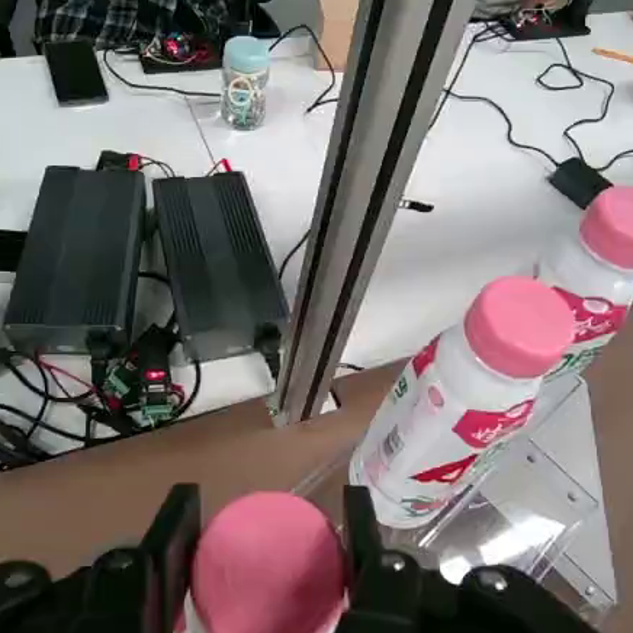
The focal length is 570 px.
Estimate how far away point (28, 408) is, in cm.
58.0
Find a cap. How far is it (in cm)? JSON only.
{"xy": [519, 321], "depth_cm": 22.2}
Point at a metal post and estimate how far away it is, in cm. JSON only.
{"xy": [411, 21], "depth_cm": 25.5}
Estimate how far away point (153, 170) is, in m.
0.803
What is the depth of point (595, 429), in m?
0.652
